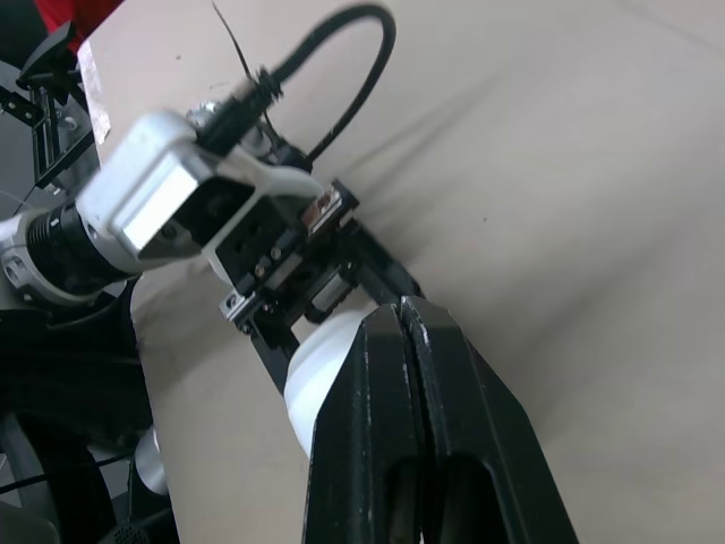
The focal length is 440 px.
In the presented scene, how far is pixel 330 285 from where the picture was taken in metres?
0.186

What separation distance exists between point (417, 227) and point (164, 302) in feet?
0.653

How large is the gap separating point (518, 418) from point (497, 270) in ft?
0.516

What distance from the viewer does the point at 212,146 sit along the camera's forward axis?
14.9 cm

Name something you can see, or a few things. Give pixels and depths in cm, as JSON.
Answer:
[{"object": "case", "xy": [322, 367], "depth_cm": 13.2}]

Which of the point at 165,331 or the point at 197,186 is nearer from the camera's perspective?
the point at 197,186

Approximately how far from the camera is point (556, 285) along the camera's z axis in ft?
0.646

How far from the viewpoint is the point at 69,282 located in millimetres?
258

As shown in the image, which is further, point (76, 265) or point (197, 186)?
point (76, 265)

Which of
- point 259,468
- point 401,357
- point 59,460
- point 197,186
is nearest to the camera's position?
point 401,357

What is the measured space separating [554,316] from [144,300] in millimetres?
288

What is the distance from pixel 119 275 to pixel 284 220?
14.8 centimetres

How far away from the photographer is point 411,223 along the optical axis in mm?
246

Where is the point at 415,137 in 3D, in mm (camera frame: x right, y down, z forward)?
(30, -81, 268)

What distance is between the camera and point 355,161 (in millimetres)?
281

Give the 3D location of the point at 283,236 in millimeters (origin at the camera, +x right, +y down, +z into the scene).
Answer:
(-33, -15, 177)

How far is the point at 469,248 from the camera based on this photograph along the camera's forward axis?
22.5 centimetres

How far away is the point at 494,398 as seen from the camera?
0.065 m
